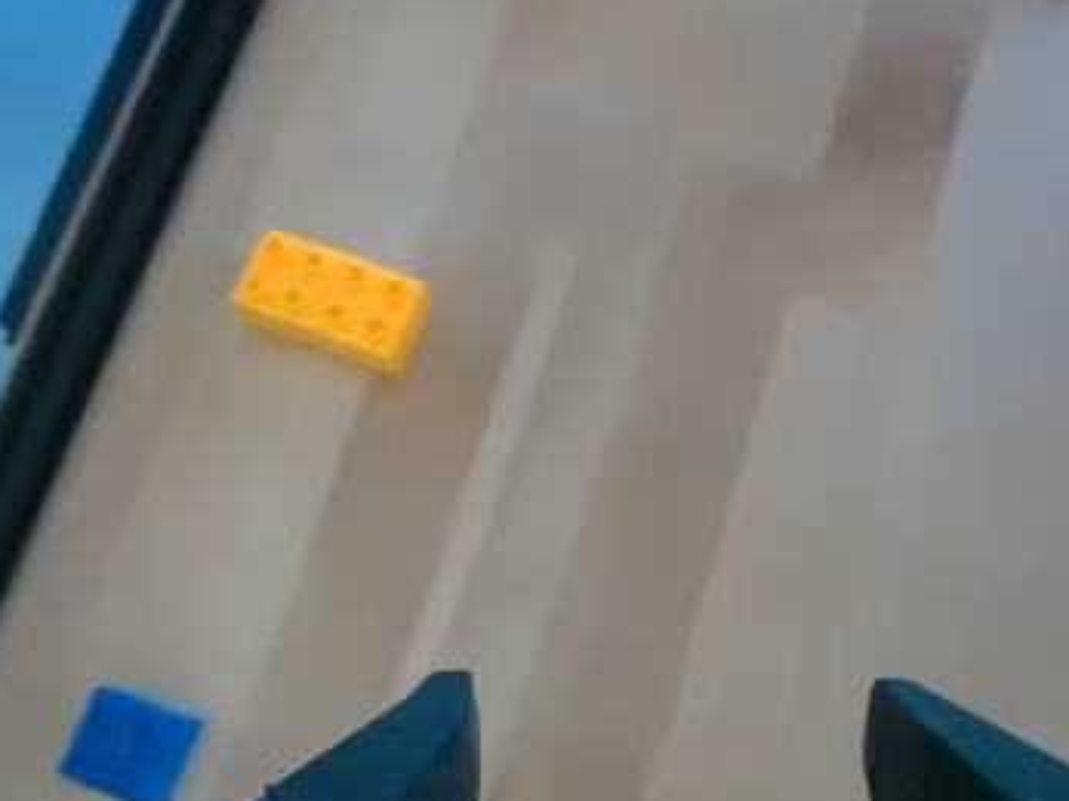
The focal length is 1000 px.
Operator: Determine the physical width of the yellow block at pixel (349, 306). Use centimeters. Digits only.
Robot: 3.5
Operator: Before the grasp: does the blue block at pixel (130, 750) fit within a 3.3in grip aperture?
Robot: Yes
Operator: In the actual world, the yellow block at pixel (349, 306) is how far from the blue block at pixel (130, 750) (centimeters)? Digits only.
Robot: 17.3
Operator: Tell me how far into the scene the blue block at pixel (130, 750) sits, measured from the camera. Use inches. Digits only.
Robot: 13.0
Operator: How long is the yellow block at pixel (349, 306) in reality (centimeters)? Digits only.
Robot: 6.7
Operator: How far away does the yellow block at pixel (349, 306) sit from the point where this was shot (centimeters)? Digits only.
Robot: 36.6
